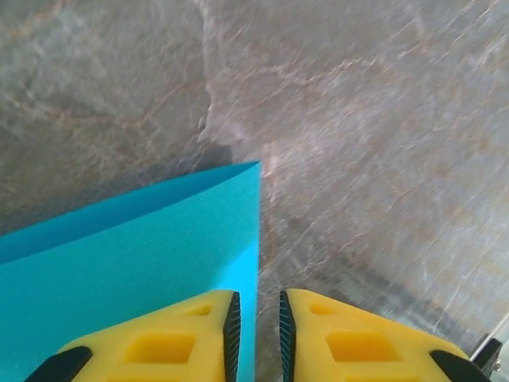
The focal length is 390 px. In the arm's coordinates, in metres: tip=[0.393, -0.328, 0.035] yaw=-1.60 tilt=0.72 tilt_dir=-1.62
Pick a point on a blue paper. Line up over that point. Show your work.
Blue paper: pixel (113, 261)
Going straight down, the gripper lands at: (220, 271)
Error right in the picture ≈ -0.026 m
Error up in the picture ≈ 0.018 m
Picture right, in the arm's axes = (cos(yaw), sin(yaw)) = (cos(-1.60), sin(-1.60)) = (-0.029, -1.000)
Picture up, in the arm's axes = (-sin(yaw), cos(yaw)) = (1.000, -0.029)
Move = error right * picture right + error up * picture up = -0.026 * (-0.029, -1.000) + 0.018 * (1.000, -0.029) = (0.019, 0.025) m
Goal = tip + move = (0.393, -0.328) + (0.019, 0.025) = (0.412, -0.303) m
Length of the move = sqrt(0.019^2 + 0.025^2) = 0.031 m
Lined up before moving (within 0.02 m)? 0.031 >= 0.02, so no
